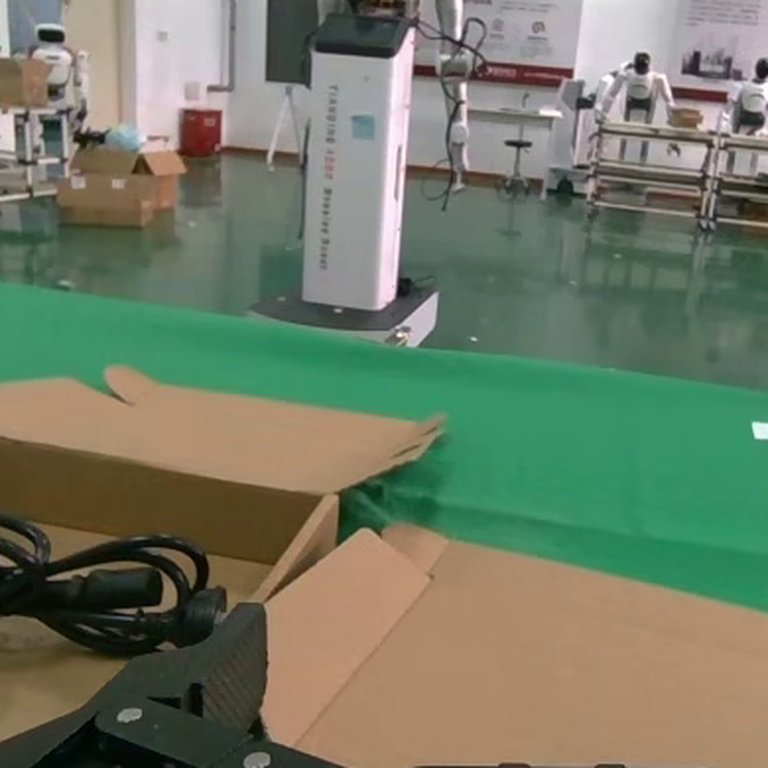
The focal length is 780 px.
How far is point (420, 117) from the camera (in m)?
6.408
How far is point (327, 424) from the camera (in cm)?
64.1
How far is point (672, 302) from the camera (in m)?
4.045
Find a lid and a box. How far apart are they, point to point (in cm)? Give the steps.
Lid: pixel (262, 442), depth: about 57.9 cm
Box: pixel (113, 190), depth: about 485.1 cm
Difference in the image plane: about 230.0 cm
Depth difference = 485.1 - 57.9 = 427.2 cm
Distance = sqrt(difference in the image plane^2 + depth difference^2) = sqrt(230.0^2 + 427.2^2) = 485.2 cm
